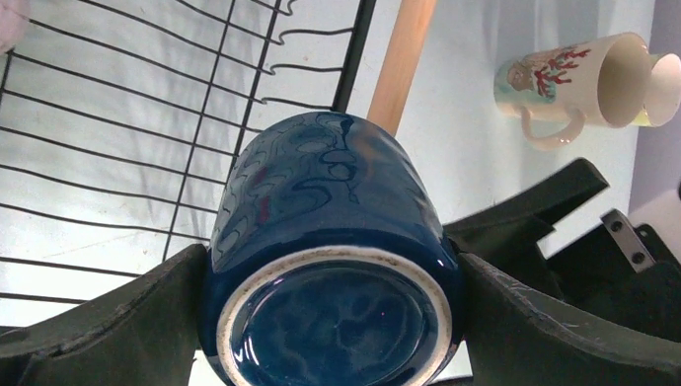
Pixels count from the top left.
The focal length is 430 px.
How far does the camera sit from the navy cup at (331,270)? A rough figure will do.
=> ~11 centimetres
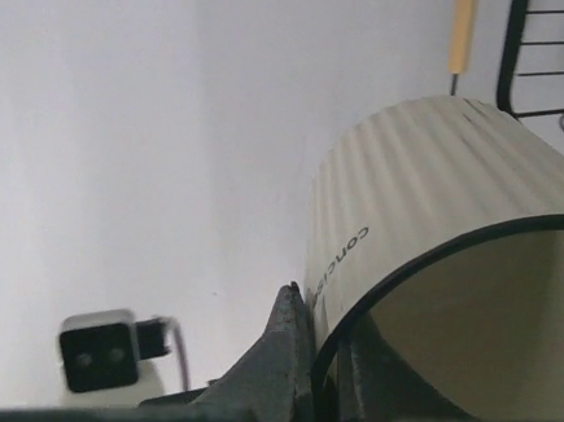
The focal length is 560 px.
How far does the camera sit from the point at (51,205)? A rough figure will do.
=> ~64 centimetres
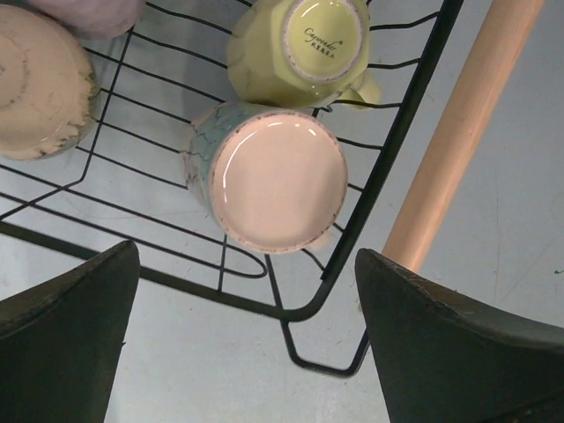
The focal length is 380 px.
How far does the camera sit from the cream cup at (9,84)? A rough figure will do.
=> ~21 centimetres
